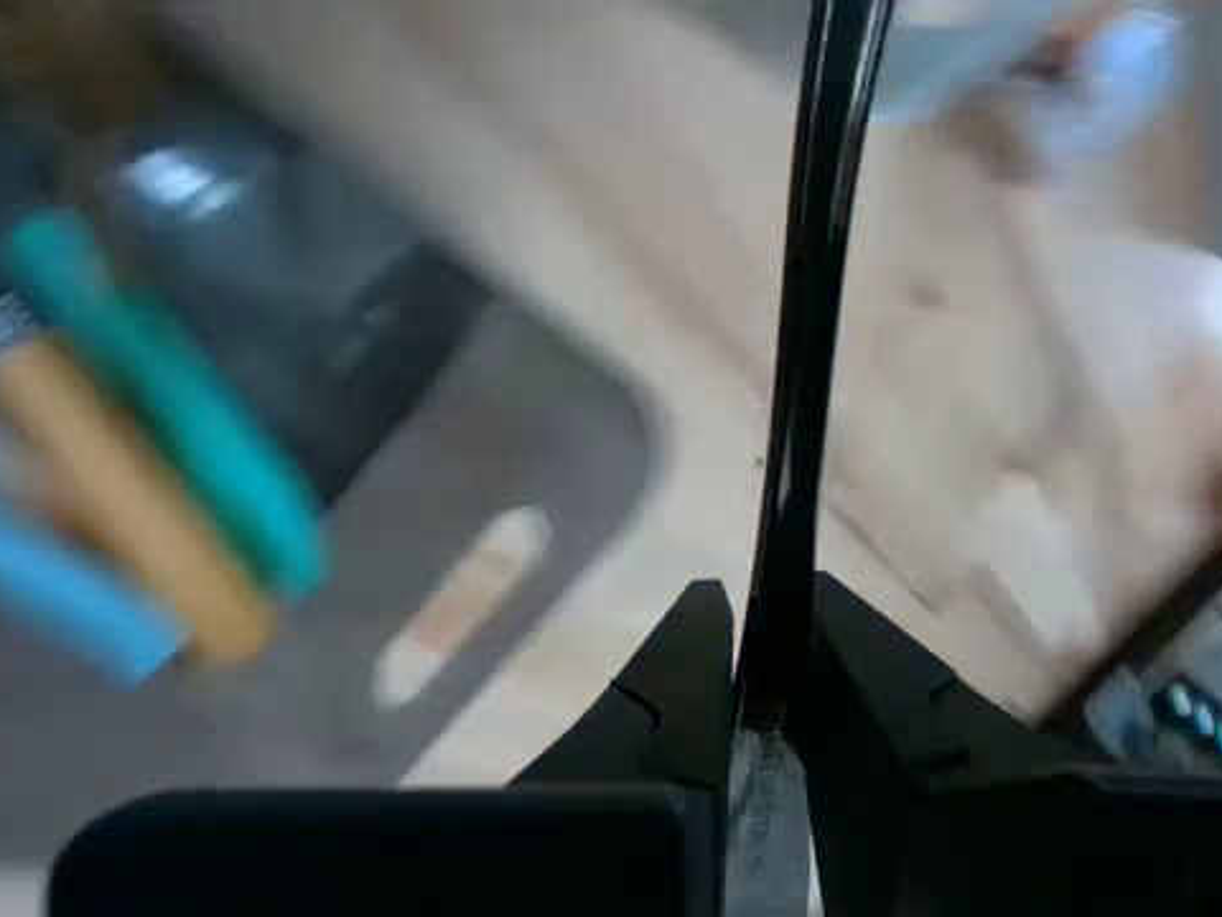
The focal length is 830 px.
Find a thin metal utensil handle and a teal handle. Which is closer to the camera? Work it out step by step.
Thin metal utensil handle: at (803, 355), depth: about 8.3 cm
Teal handle: at (141, 355), depth: about 17.0 cm
Comparison: 8.3 < 17.0
Answer: thin metal utensil handle
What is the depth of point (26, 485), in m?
0.174
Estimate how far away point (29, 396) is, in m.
0.164
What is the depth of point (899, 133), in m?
0.263
